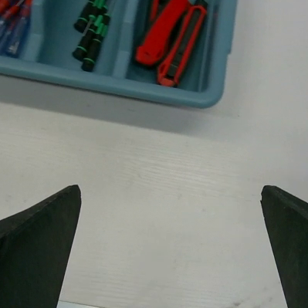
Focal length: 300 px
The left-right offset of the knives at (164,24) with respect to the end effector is 8 millimetres to the left.
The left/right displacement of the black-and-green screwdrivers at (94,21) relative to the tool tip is 115 millimetres to the left.
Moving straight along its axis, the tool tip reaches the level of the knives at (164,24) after 335 millimetres.
